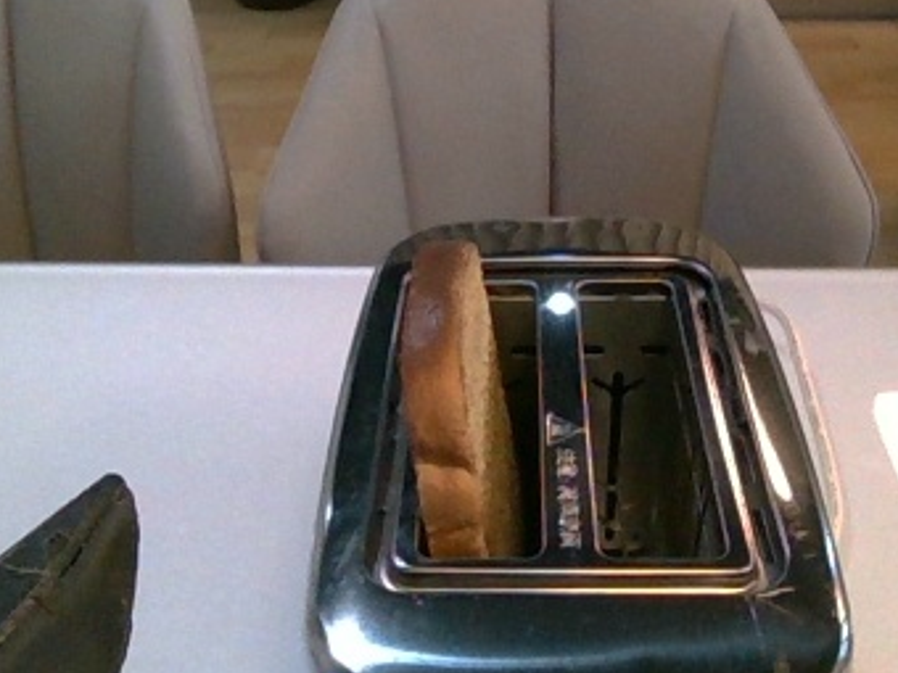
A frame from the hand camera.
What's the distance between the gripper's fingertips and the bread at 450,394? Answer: 0.197 metres
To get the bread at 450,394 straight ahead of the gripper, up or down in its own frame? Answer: down
